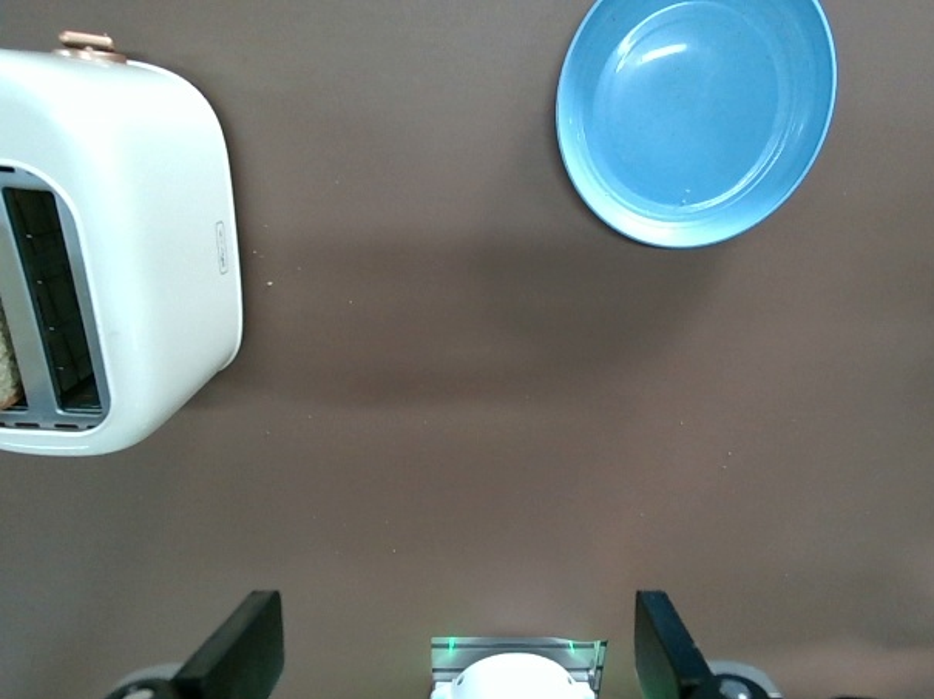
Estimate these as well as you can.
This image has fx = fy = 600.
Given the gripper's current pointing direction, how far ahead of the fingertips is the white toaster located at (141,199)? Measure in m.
~0.174m

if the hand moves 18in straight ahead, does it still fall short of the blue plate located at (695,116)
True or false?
false

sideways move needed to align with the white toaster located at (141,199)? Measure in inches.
left by 7.4in

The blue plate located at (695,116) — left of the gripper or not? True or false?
false

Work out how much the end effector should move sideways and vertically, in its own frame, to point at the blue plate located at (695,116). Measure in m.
right by 0.155m / up by 0.230m

